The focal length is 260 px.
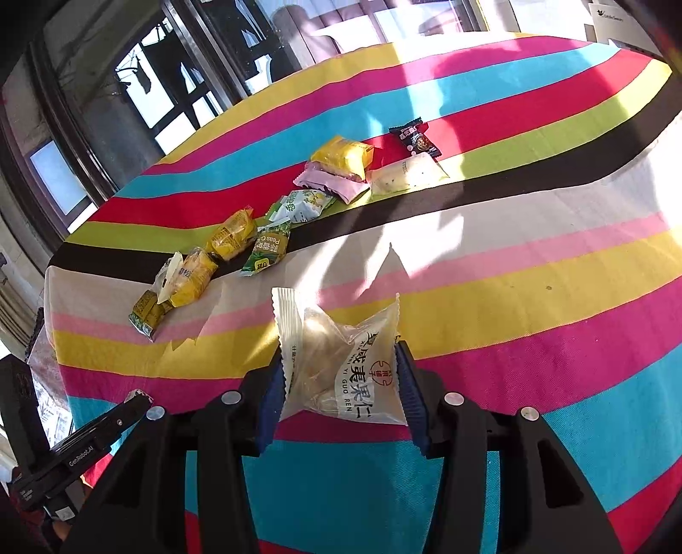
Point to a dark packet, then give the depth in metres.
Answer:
(415, 139), 0.250 metres

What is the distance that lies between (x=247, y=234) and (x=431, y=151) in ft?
0.74

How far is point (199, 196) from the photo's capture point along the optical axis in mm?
342

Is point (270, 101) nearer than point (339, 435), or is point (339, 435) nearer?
point (339, 435)

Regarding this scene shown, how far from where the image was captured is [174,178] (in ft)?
1.17

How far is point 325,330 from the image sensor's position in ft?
0.43

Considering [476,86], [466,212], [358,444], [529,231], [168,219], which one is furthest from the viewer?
[168,219]

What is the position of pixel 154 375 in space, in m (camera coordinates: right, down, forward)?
(-0.197, 0.096, 0.211)

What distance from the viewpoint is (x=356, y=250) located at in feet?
0.70

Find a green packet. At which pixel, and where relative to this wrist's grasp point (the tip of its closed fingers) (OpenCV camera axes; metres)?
(149, 308), offset (-0.236, -0.006, 0.127)

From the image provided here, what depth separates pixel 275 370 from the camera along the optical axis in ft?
0.31

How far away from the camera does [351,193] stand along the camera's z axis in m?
0.27

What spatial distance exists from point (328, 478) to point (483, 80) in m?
0.43

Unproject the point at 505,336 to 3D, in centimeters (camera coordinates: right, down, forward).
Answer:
(8.6, 2.8, 11.7)

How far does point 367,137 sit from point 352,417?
1.001 ft

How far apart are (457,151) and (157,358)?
15.80 inches

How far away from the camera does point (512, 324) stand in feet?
0.39

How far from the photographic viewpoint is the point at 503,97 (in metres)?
0.22

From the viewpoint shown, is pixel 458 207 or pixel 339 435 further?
pixel 458 207
